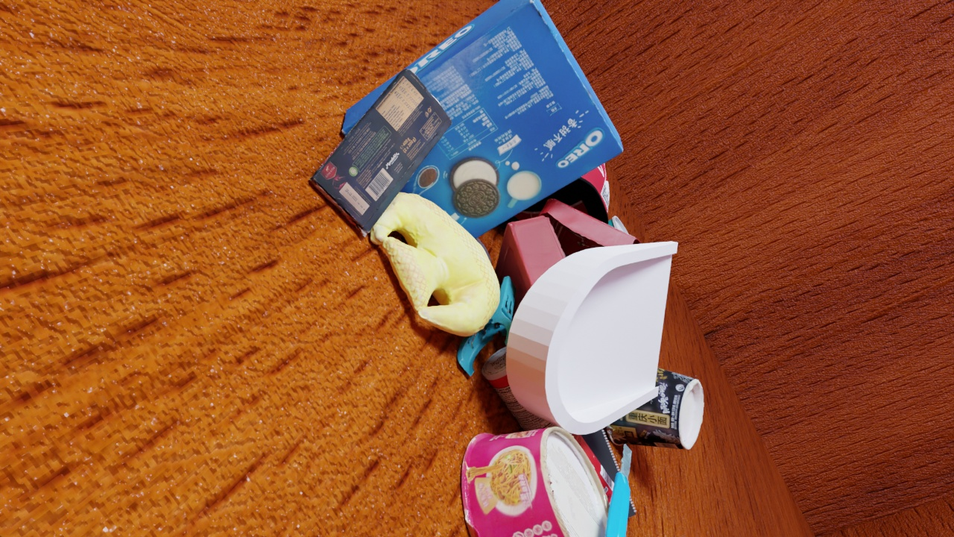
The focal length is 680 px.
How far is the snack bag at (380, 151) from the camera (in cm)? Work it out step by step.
Edge pixels: (430, 93), (336, 207)
True size parallel to the image plane ~ 14.0 cm
Apparent size = sqrt((430 - 336)**2 + (207 - 93)**2) = 148 px
Depth = focal length * true size / apparent size = 680 * 14.0 / 148 = 64.3 cm
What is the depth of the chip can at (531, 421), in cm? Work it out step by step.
Edge pixels: (488, 358), (609, 496)
True size parallel to the image plane ~ 20.6 cm
Apparent size = sqrt((609 - 488)**2 + (496 - 358)**2) = 184 px
Depth = focal length * true size / apparent size = 680 * 20.6 / 184 = 76.1 cm
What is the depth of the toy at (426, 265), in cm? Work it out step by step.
Edge pixels: (396, 195), (480, 330)
True size parallel to the image plane ~ 16.5 cm
Apparent size = sqrt((480 - 396)**2 + (330 - 195)**2) = 159 px
Depth = focal length * true size / apparent size = 680 * 16.5 / 159 = 70.6 cm
